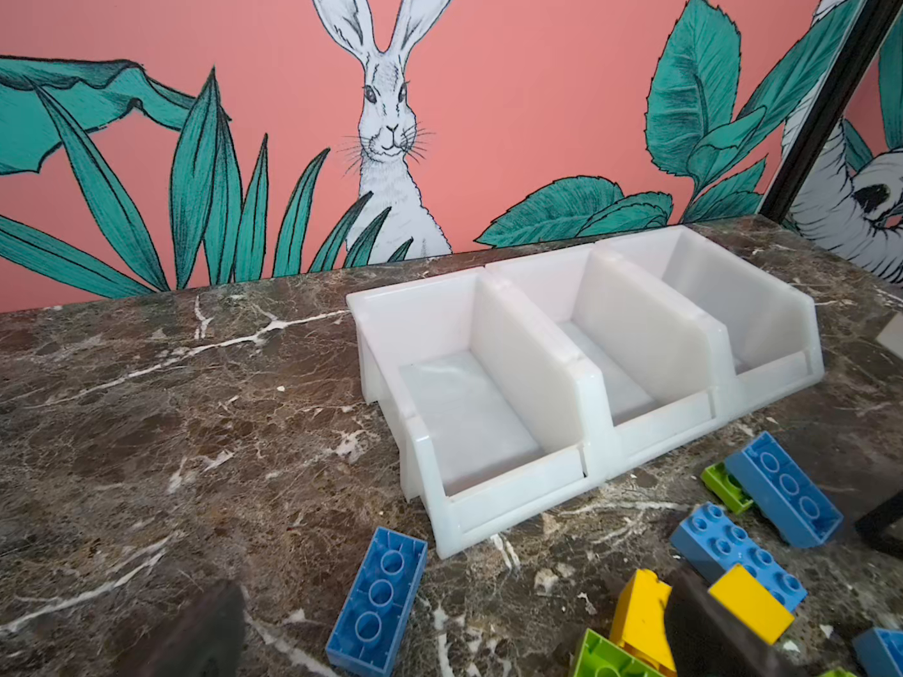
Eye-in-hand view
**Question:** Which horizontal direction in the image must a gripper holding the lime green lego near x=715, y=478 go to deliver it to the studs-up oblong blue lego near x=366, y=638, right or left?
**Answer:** left

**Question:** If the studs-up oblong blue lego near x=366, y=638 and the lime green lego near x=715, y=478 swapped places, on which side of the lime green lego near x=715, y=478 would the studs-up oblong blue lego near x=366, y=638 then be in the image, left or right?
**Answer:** right

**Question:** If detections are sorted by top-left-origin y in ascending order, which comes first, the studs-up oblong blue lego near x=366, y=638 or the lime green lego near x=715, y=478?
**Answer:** the lime green lego

